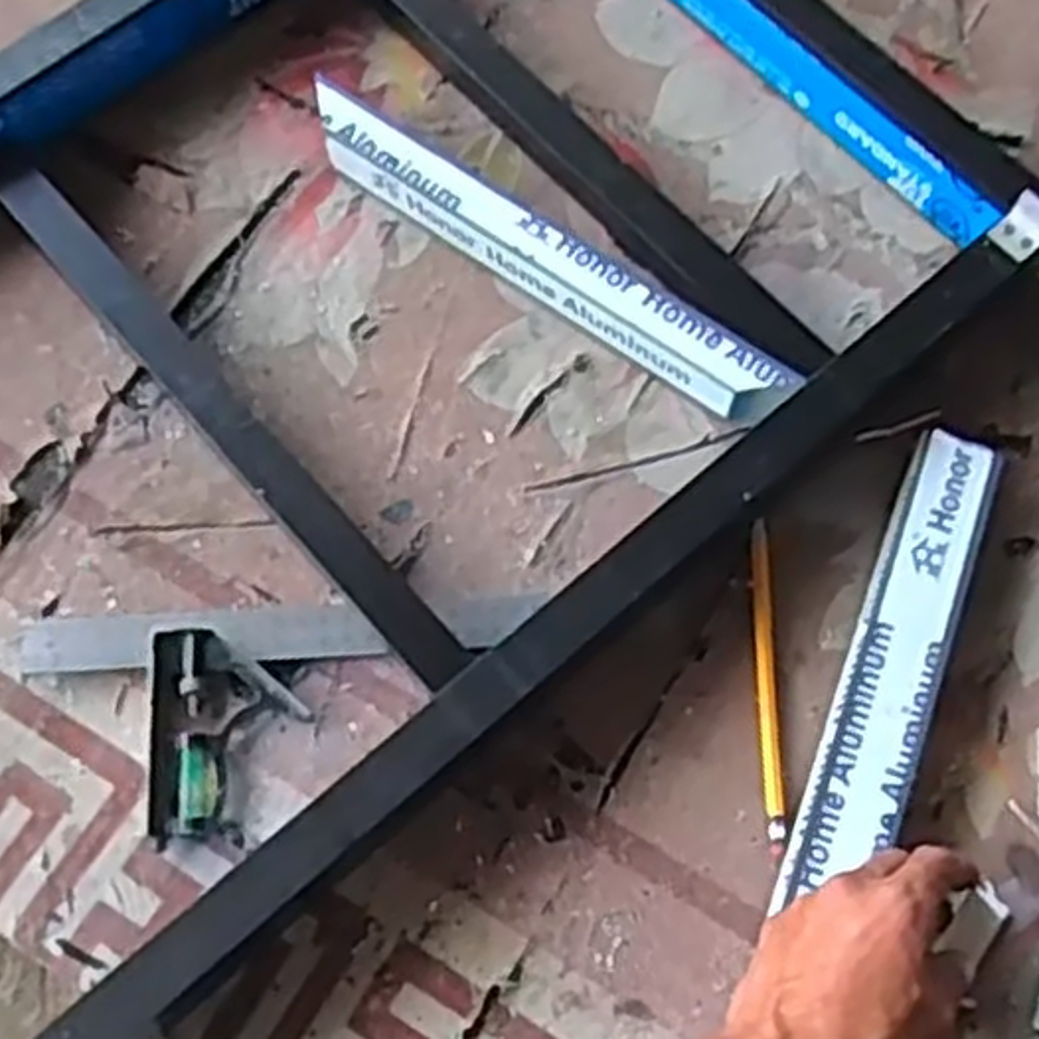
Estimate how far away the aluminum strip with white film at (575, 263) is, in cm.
66.3
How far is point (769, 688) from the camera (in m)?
0.595
